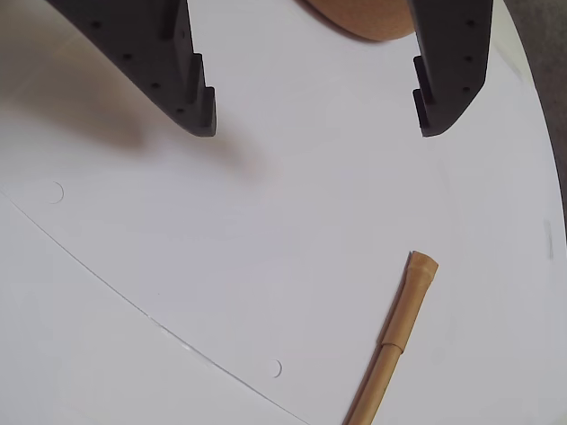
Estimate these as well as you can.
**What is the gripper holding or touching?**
The gripper is open and isn't holding anything.

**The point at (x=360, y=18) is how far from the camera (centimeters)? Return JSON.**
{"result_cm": 22.3}

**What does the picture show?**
An open dark gripper hovers over a white surface with a tan, pen-like stick and part of a rounded brown object on it.

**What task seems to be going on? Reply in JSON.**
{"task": "possibly reaching to pick up the tan pen-like stick"}

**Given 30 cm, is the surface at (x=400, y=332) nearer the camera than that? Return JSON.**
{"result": true}

